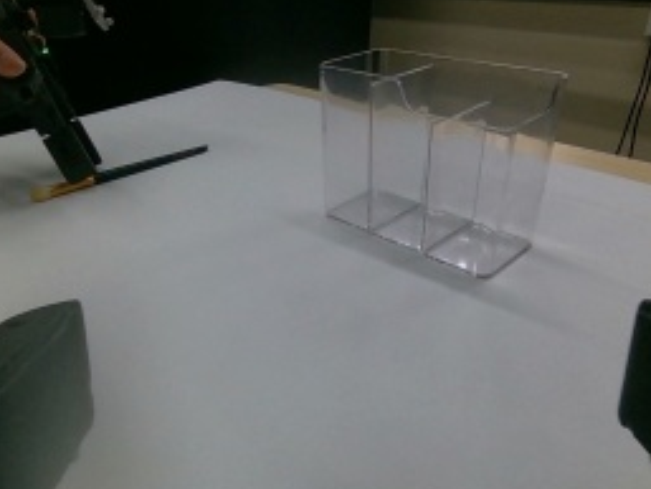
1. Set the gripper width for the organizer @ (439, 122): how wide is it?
approximately 13.1 centimetres
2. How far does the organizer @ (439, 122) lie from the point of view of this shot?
approximately 28.0 centimetres
